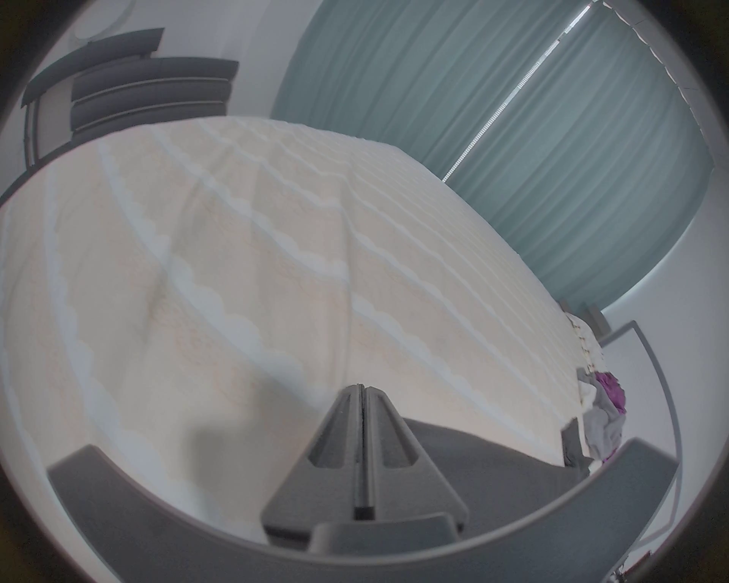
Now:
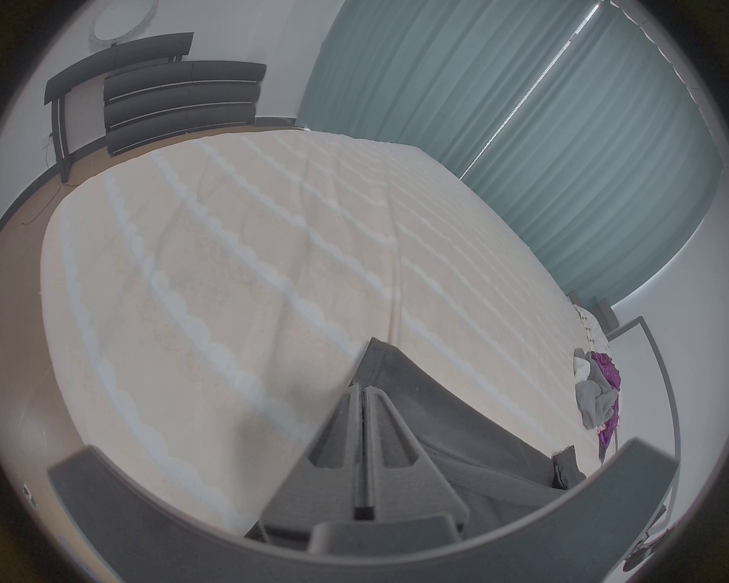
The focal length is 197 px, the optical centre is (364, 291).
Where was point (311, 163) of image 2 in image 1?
[235, 150]
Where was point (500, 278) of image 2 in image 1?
[502, 302]
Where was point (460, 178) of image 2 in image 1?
[443, 179]
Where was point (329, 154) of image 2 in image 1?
[271, 140]
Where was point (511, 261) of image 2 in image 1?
[509, 274]
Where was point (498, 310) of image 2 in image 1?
[506, 356]
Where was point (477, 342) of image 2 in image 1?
[482, 430]
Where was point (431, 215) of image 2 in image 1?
[411, 219]
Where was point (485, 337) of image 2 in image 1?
[494, 413]
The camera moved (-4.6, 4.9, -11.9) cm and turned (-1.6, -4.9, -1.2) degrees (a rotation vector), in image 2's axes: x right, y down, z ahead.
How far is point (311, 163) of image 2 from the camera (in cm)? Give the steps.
In image 1: (235, 150)
Lens distortion: too large to triangulate
Depth by eye ≈ 31.7 cm
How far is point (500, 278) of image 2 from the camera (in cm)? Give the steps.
In image 1: (502, 302)
Lens distortion: too large to triangulate
Depth by eye ≈ 40.7 cm
